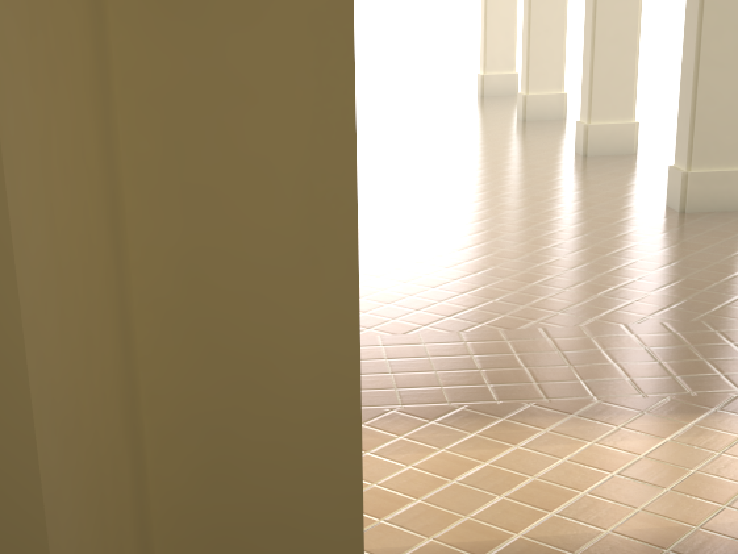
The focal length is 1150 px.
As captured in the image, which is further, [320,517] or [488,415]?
[488,415]

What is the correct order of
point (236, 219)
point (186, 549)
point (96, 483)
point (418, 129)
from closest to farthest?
1. point (96, 483)
2. point (236, 219)
3. point (186, 549)
4. point (418, 129)

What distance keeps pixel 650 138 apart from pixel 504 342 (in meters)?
9.95

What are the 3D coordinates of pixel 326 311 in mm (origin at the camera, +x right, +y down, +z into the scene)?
(-85, 70, 2313)

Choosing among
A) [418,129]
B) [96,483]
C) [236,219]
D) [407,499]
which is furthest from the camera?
[418,129]

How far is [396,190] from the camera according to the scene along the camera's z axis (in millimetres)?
14186

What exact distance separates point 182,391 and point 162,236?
33 cm

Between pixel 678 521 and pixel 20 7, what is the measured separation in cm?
494

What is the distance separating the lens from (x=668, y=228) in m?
11.8

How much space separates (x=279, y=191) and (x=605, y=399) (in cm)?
535

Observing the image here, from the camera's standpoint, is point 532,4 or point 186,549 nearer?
point 186,549

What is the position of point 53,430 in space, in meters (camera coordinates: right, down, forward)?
(-0.39, 0.19, 1.38)

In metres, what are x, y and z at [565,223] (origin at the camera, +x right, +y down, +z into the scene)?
(1.99, -0.54, 12.16)

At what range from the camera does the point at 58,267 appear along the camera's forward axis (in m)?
1.48

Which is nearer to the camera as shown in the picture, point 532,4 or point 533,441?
point 533,441

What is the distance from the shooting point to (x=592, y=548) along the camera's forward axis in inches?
212

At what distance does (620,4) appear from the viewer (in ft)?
51.6

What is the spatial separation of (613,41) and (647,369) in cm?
897

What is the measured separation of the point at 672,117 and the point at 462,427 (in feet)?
45.7

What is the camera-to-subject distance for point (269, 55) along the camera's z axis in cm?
218

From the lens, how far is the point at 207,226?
7.38 feet

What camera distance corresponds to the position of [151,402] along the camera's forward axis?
2329 mm

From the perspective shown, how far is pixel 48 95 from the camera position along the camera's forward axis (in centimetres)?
148
